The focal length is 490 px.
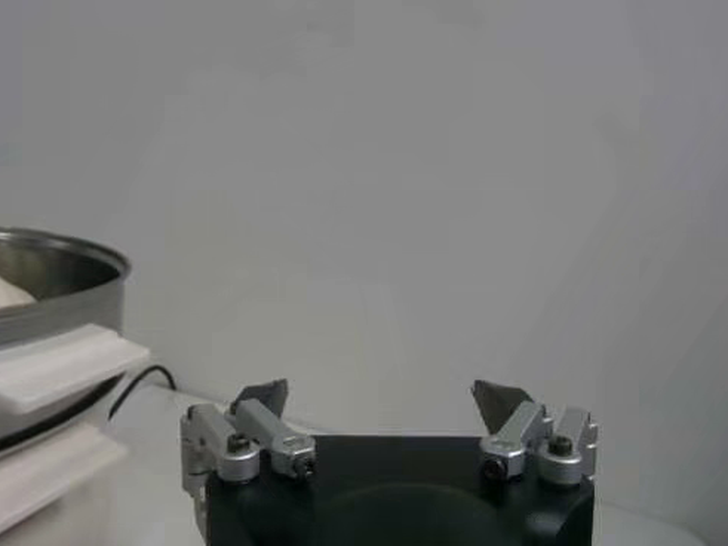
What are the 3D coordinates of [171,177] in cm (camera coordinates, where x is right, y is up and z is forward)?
(-24.0, 11.9, 60.0)

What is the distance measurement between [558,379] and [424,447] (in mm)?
400

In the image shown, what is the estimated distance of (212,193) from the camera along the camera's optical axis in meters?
0.588

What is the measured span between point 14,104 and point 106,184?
18.0cm

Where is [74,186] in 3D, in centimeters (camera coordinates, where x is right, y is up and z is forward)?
(-38.7, 11.6, 64.2)

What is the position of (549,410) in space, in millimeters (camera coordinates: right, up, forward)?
(198, -146, 517)

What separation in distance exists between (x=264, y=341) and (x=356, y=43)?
35.8 cm

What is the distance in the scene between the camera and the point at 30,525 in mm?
266

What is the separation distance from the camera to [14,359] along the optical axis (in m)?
0.226

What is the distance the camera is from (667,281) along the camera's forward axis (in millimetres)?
470

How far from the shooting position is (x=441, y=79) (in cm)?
49.7

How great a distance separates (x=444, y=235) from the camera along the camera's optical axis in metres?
0.521

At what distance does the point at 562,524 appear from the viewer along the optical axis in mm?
128

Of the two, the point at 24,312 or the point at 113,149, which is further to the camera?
the point at 113,149

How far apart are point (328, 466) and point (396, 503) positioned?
0.088ft

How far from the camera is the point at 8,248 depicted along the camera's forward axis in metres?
0.410

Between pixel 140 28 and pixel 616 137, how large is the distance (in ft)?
1.810

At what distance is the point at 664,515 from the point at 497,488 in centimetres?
49.5

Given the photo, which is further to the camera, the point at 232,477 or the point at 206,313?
the point at 206,313

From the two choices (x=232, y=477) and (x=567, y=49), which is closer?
(x=232, y=477)

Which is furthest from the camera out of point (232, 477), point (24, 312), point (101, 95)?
point (101, 95)

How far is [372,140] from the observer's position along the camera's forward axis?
52.6cm

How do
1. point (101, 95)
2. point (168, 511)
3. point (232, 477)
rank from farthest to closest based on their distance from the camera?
point (101, 95), point (168, 511), point (232, 477)
